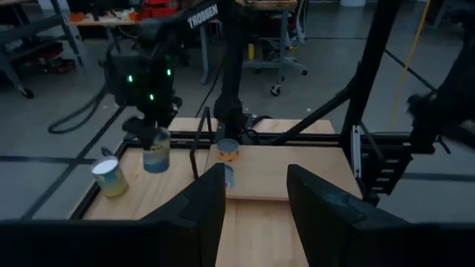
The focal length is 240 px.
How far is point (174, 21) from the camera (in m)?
0.453
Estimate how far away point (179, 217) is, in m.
0.060
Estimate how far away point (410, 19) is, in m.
5.223
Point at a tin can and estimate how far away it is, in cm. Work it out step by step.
Position in the image: (157, 154)
Opposite edges: (144, 150), (169, 150)
Apparent size = 169 - 144 = 25 px
Real size ≈ 5.9 cm
Depth = focal length × real size / apparent size = 240 × 5.9 / 25 = 56.6 cm
